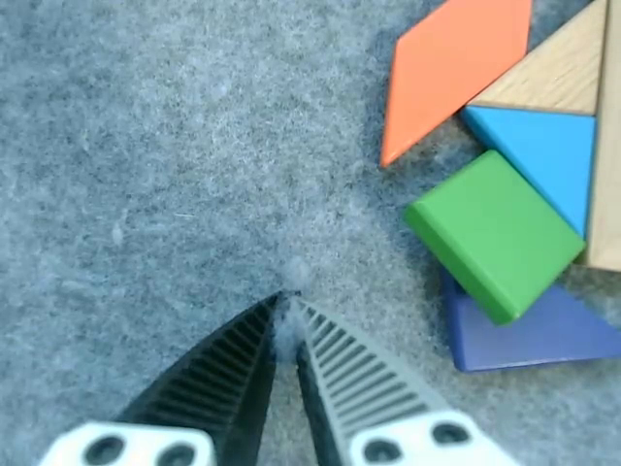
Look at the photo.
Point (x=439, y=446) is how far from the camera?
~0.073 m

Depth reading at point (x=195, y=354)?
~0.100 m

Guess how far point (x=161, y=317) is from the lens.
~0.135 m

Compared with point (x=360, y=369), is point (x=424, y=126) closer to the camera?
no

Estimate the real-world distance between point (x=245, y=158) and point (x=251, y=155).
~0.002 m

